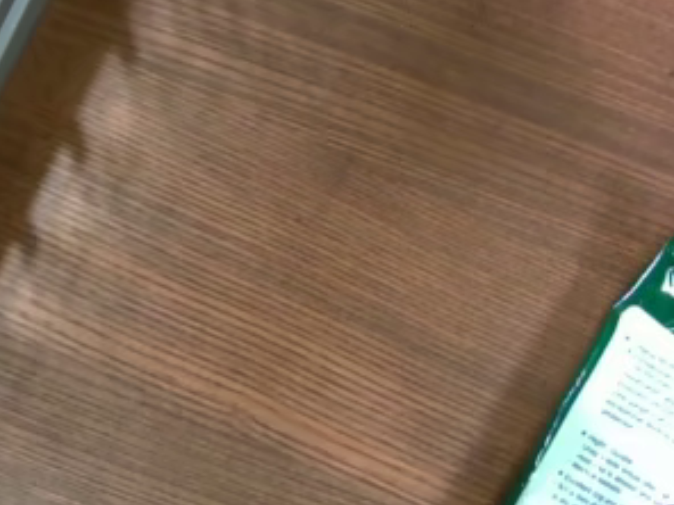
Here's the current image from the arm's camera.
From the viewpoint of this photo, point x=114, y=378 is 0.244 metres away.
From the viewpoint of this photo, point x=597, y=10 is 0.274 metres away.
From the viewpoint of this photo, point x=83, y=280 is 0.244 metres away.
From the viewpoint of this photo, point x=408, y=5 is 0.264 metres away.
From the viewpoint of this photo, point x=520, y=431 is 0.263 metres away.
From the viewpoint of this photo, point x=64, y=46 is 0.246 metres away.
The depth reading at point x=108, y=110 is 0.248 metres.
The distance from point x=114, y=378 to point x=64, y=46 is 0.114 metres.
